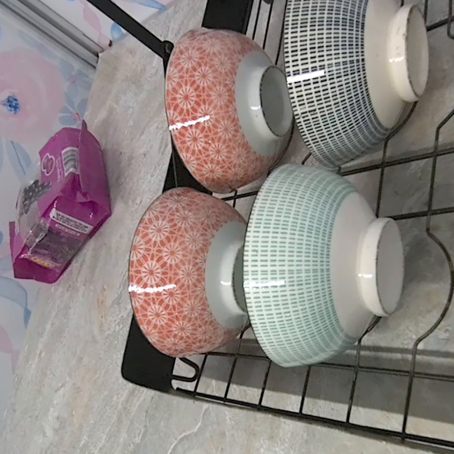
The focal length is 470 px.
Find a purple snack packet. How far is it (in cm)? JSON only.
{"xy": [63, 208], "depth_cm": 57.4}
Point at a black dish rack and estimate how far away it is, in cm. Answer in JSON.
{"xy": [418, 391], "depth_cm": 28.3}
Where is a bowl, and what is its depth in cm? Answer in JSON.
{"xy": [227, 94], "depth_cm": 33.5}
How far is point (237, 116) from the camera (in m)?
0.34
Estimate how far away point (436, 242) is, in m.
0.28
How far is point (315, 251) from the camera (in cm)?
23.9
